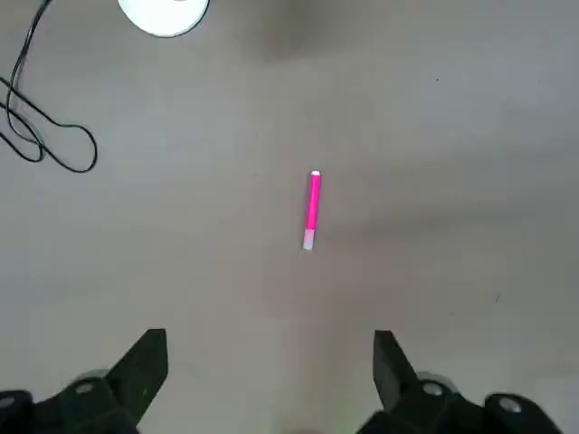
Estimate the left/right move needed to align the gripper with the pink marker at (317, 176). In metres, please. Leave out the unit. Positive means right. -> 0.043
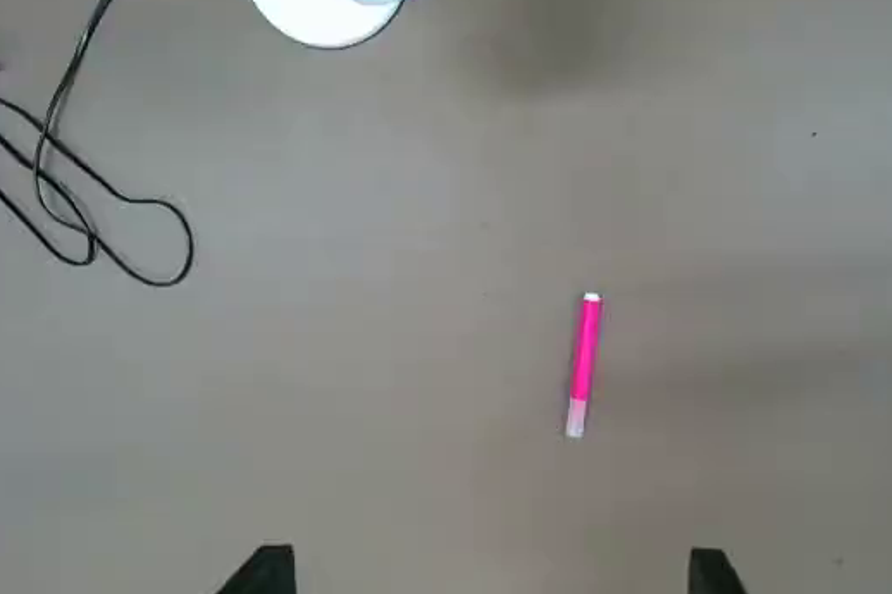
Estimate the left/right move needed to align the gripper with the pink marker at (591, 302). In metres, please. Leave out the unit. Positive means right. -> 0.053
